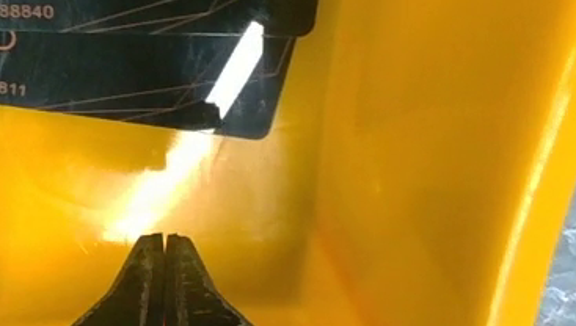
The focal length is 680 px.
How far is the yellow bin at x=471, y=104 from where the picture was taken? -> 103 mm
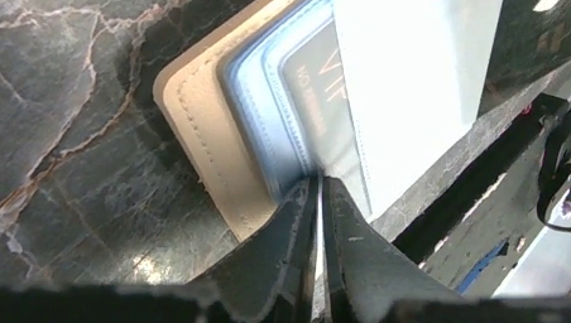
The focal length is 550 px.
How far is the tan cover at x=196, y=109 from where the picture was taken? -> 108 mm
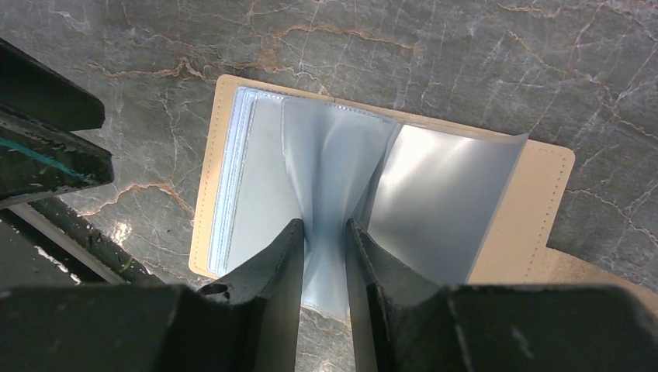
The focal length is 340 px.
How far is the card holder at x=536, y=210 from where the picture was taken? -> 140 mm
